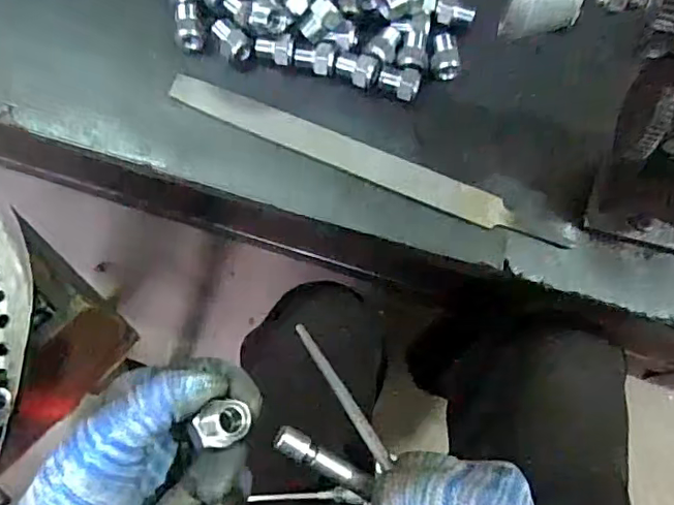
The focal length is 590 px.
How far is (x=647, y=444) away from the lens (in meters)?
0.95

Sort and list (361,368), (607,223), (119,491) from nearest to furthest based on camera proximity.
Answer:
(119,491), (607,223), (361,368)

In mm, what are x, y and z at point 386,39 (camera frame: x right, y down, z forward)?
(36, -155, 432)

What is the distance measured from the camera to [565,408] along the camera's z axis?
50.5 centimetres

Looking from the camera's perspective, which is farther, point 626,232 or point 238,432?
point 626,232

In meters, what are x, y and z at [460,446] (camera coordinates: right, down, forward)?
(0.168, 0.264, 0.793)

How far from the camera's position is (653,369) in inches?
36.73

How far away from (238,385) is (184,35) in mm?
276

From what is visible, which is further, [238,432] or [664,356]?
[664,356]

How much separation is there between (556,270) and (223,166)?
243mm

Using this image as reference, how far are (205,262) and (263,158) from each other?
0.59m

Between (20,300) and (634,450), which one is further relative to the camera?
(634,450)

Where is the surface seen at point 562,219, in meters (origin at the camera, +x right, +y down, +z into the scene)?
(0.158, -0.023, 0.411)

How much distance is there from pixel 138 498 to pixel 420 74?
0.32 metres

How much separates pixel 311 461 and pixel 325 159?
22.8 centimetres

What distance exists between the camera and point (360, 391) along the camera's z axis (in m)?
0.55

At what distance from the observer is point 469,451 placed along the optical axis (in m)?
0.79

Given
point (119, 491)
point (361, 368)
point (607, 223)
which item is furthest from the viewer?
point (361, 368)

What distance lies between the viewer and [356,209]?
1.366 ft

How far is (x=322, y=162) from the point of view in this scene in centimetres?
41.8

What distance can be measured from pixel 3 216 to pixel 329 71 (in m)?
0.27

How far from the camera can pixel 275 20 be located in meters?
0.42

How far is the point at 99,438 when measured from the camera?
0.834 ft
